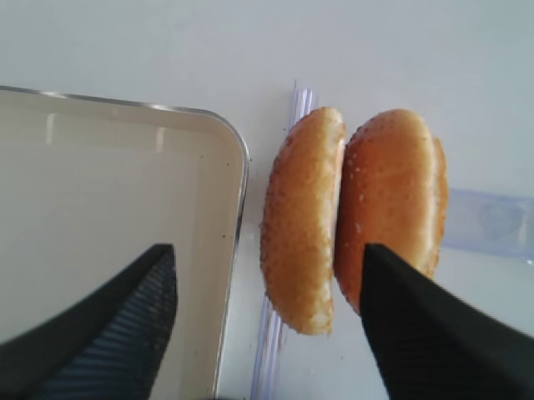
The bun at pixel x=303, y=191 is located 2.9 cm from the end effector's fingertips.
